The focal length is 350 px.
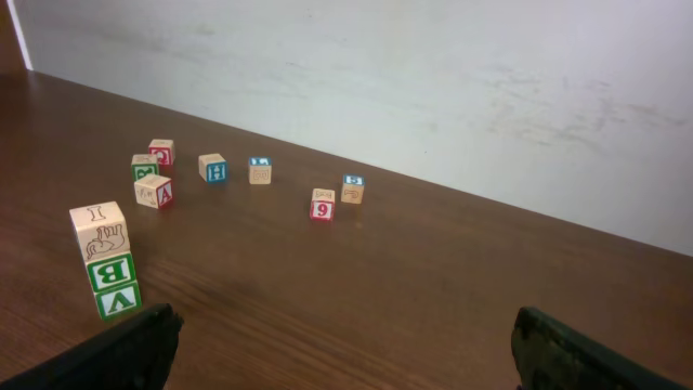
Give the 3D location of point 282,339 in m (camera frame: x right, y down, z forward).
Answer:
(-0.052, 0.123, 0.295)

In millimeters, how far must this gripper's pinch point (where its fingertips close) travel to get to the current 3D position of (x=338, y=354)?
219

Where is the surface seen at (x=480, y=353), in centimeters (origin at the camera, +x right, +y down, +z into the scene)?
(12.3, 14.3, 31.3)

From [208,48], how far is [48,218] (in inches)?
16.73

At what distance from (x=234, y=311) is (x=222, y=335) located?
0.026m

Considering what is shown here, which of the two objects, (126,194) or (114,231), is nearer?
(114,231)

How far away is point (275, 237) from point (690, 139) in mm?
571

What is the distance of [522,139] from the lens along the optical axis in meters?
0.548

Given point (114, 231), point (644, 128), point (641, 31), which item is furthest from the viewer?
point (644, 128)

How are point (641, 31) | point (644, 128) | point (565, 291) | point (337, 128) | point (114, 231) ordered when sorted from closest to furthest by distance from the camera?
point (114, 231) < point (565, 291) < point (641, 31) < point (644, 128) < point (337, 128)

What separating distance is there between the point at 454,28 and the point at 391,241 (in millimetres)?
331

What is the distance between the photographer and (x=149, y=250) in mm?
365

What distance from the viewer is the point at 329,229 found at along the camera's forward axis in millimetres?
452

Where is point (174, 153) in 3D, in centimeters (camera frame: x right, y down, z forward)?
(-27.7, -6.7, 57.6)

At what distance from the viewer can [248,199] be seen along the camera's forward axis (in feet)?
1.588

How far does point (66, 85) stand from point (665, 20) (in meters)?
1.104

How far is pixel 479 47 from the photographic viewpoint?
51.8 centimetres

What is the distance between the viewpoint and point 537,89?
1.685 feet

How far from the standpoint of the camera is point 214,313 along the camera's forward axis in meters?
0.308

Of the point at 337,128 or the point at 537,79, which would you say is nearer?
the point at 537,79

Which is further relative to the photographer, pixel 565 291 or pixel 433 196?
pixel 433 196

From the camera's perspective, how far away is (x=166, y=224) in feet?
1.338

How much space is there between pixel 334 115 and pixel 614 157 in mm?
445

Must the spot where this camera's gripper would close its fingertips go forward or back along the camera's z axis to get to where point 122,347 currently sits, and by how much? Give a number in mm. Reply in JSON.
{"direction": "back", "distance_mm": 23}

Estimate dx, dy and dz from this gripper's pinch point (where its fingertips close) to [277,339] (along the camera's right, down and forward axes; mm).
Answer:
(-55, 88, 200)

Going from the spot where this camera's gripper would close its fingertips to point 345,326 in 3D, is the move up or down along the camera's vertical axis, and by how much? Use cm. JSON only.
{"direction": "down", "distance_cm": 8.5}

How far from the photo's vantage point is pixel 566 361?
0.073 m
